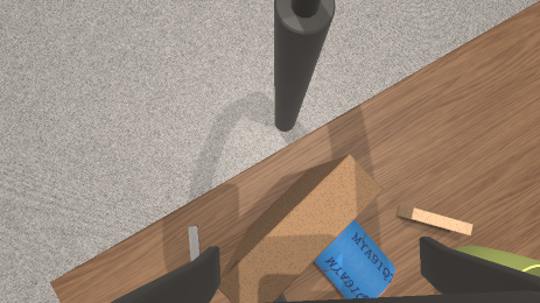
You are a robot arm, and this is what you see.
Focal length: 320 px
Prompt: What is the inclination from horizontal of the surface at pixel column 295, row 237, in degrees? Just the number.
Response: 0

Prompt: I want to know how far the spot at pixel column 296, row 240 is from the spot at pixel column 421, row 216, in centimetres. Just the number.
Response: 26.9

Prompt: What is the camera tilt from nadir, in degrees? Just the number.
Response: 5

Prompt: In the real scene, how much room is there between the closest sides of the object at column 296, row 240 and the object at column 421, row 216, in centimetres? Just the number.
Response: 11.2

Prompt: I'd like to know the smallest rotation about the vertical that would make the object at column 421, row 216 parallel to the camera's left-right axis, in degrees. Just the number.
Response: 16

